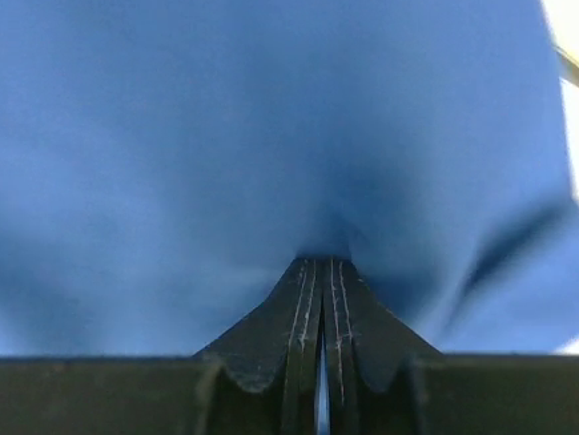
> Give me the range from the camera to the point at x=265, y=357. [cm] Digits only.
7.8
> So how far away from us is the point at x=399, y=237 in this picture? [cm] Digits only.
14.3
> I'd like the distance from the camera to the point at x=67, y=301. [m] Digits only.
0.138
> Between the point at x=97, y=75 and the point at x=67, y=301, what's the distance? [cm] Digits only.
6.0
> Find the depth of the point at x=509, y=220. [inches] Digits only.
5.9
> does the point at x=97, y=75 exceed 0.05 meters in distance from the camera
yep
